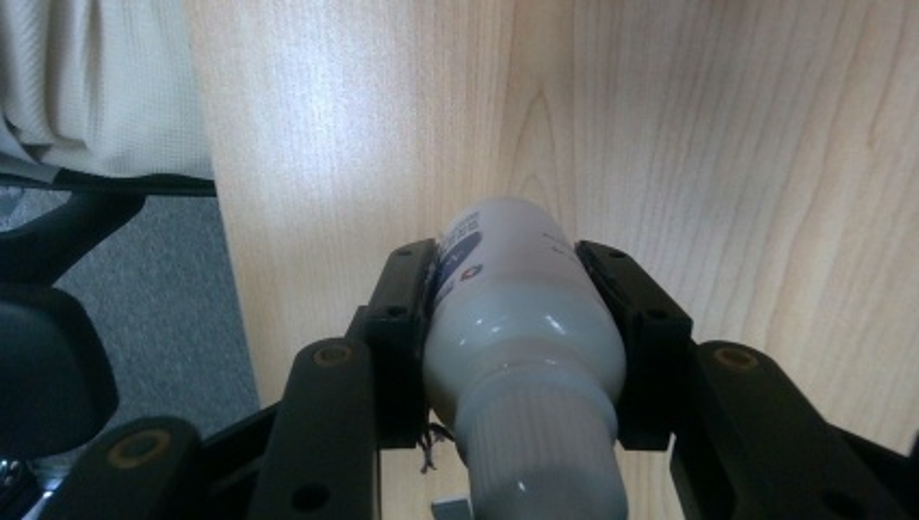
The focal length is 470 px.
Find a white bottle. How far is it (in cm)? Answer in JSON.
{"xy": [525, 356], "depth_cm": 6.7}
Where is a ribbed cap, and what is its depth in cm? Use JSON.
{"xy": [538, 414], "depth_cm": 6.0}
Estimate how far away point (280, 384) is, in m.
0.224
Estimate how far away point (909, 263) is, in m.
0.199
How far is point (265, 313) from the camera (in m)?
0.208
